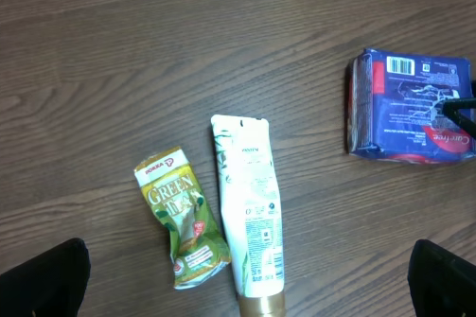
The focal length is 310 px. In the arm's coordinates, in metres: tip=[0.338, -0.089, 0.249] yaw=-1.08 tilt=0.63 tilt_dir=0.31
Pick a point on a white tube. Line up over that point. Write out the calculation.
White tube: at (250, 200)
Going straight down, the gripper lands at: (214, 216)
Gap right in the image ~ 0.036 m
Gap up in the image ~ 0.016 m
Image right, in the arm's axes = (cos(yaw), sin(yaw)) = (cos(-1.08), sin(-1.08)) = (0.471, -0.882)
Image up, in the arm's axes = (-sin(yaw), cos(yaw)) = (0.882, 0.471)
Move = gap right * image right + gap up * image up = 0.036 * (0.471, -0.882) + 0.016 * (0.882, 0.471) = (0.031, -0.024) m
Goal = tip + move = (0.338, -0.089) + (0.031, -0.024) = (0.369, -0.113) m
Distance to move = sqrt(0.031**2 + (-0.024)**2) = 0.039 m
Lined up before the move (within 0.02 m)? 0.039 >= 0.02, so no
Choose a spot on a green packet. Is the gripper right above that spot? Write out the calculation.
Green packet: at (172, 193)
Going straight down, the gripper lands at: (214, 216)
Gap right in the image ~ -0.042 m
Gap up in the image ~ 0.021 m
Image right, in the arm's axes = (cos(yaw), sin(yaw)) = (cos(-1.08), sin(-1.08)) = (0.471, -0.882)
Image up, in the arm's axes = (-sin(yaw), cos(yaw)) = (0.882, 0.471)
Move = gap right * image right + gap up * image up = -0.042 * (0.471, -0.882) + 0.021 * (0.882, 0.471) = (-0.001, 0.047) m
Goal = tip + move = (0.338, -0.089) + (-0.001, 0.047) = (0.337, -0.042) m
Distance to move = sqrt((-0.001)**2 + 0.047**2) = 0.047 m
Lined up (within 0.02 m)? 0.047 >= 0.02, so no
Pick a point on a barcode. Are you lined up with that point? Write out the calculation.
Barcode: at (399, 65)
Going straight down, the gripper lands at: (214, 216)
Gap right in the image ~ 0.199 m
Gap up in the image ~ 0.164 m
Image right, in the arm's axes = (cos(yaw), sin(yaw)) = (cos(-1.08), sin(-1.08)) = (0.471, -0.882)
Image up, in the arm's axes = (-sin(yaw), cos(yaw)) = (0.882, 0.471)
Move = gap right * image right + gap up * image up = 0.199 * (0.471, -0.882) + 0.164 * (0.882, 0.471) = (0.238, -0.098) m
Goal = tip + move = (0.338, -0.089) + (0.238, -0.098) = (0.576, -0.187) m
Distance to move = sqrt(0.238**2 + (-0.098)**2) = 0.257 m
Lined up (within 0.02 m)? 0.257 >= 0.02, so no
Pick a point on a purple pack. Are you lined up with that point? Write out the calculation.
Purple pack: at (401, 131)
Going straight down, the gripper lands at: (214, 216)
Gap right in the image ~ 0.195 m
Gap up in the image ~ 0.090 m
Image right, in the arm's axes = (cos(yaw), sin(yaw)) = (cos(-1.08), sin(-1.08)) = (0.471, -0.882)
Image up, in the arm's axes = (-sin(yaw), cos(yaw)) = (0.882, 0.471)
Move = gap right * image right + gap up * image up = 0.195 * (0.471, -0.882) + 0.090 * (0.882, 0.471) = (0.171, -0.130) m
Goal = tip + move = (0.338, -0.089) + (0.171, -0.130) = (0.509, -0.219) m
Distance to move = sqrt(0.171**2 + (-0.130)**2) = 0.215 m
Lined up (within 0.02 m)? 0.215 >= 0.02, so no
